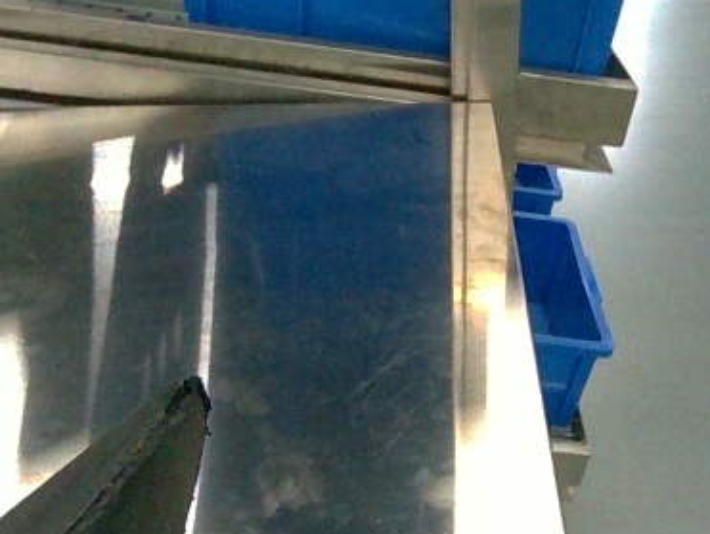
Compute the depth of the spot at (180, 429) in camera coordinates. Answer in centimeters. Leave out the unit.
9.9
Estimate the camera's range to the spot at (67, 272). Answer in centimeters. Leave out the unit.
51.3
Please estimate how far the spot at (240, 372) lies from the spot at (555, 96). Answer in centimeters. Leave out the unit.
49.8
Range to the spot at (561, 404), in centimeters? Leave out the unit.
107.7
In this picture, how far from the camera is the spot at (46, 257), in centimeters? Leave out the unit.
53.2
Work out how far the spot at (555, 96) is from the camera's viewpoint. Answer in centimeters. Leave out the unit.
76.9
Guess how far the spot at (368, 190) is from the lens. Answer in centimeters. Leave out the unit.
59.6
